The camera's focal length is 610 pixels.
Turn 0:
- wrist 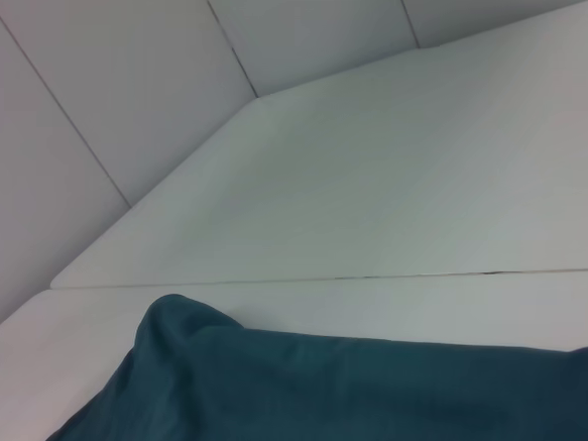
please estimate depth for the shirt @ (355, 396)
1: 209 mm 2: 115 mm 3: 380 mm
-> 3
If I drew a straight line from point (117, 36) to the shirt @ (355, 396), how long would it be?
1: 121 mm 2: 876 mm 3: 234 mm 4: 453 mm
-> 2
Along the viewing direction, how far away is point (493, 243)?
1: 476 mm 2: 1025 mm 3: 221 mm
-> 1
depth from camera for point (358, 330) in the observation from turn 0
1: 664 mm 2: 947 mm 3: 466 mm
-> 3
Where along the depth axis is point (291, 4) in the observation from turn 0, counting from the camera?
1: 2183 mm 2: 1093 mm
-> 2
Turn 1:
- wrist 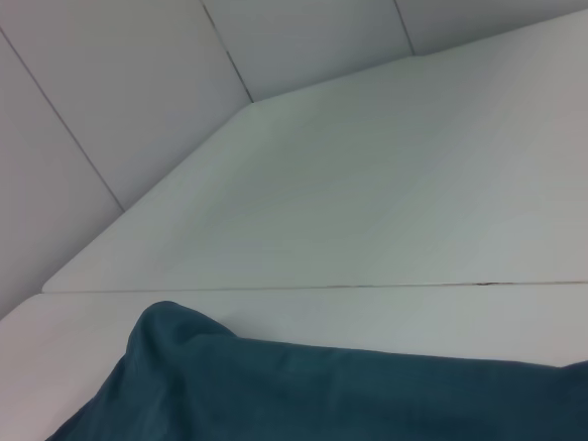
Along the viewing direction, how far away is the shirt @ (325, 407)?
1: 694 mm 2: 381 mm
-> 2
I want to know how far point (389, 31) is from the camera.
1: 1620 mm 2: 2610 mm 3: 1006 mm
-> 3
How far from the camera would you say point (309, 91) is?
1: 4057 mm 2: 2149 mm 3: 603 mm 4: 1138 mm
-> 4
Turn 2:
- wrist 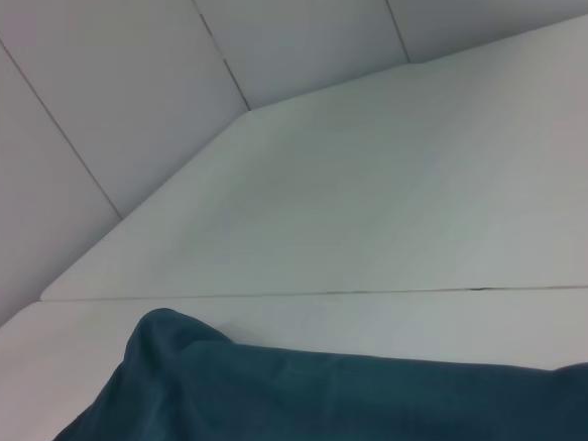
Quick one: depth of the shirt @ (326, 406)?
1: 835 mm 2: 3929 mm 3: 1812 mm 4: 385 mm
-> 4
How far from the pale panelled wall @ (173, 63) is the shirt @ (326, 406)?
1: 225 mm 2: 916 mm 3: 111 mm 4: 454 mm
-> 2
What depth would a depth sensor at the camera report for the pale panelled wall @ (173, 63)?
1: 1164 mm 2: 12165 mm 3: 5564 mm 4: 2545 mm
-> 1
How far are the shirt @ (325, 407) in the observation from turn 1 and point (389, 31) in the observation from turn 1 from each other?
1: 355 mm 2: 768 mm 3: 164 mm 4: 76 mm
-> 2
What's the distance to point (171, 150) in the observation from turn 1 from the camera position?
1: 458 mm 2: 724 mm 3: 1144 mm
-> 3
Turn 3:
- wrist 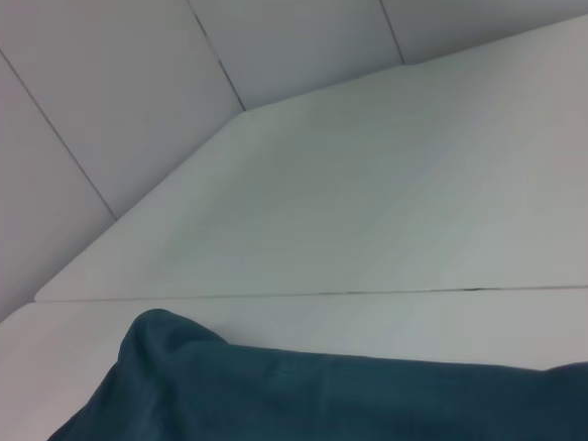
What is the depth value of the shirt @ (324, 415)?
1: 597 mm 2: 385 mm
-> 2
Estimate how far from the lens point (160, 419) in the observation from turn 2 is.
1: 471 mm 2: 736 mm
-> 1
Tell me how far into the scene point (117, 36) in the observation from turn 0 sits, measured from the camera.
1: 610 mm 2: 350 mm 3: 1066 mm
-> 3
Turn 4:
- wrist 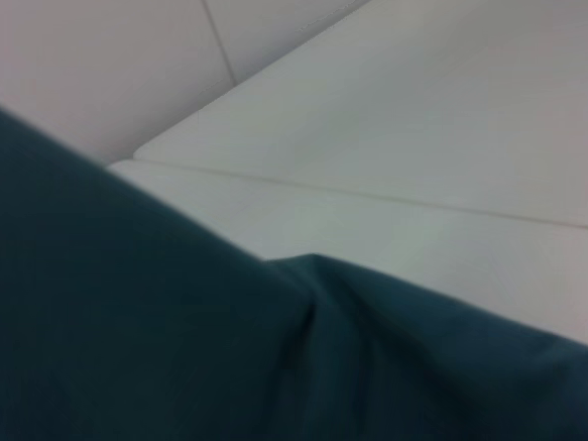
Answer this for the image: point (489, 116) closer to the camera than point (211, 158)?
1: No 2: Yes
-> 2
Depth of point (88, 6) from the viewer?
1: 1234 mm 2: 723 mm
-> 2
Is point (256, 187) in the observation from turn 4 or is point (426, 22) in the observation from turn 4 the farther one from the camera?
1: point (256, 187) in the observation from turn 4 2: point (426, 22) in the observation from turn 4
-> 2
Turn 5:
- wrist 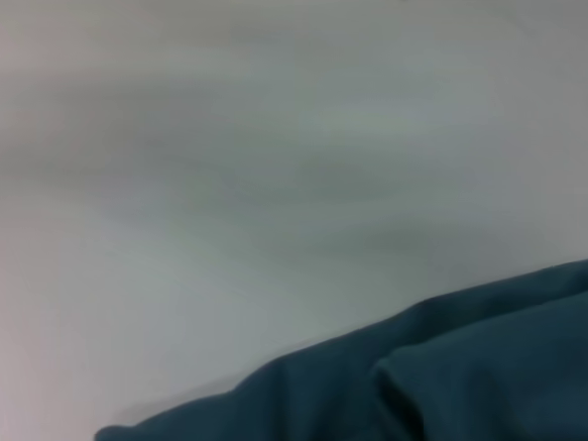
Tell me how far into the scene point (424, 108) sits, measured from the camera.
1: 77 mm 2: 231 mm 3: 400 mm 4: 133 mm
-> 3
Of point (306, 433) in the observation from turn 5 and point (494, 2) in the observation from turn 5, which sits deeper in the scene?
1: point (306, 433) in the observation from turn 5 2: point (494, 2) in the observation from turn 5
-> 2
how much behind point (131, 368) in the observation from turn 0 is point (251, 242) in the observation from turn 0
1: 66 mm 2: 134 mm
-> 2
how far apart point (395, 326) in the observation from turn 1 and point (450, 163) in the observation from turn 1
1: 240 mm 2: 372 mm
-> 1
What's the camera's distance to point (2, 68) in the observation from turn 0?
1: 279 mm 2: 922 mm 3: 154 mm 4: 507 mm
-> 2
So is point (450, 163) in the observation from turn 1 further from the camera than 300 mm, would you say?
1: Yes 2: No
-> 1
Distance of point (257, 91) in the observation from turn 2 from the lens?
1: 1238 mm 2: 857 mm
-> 1
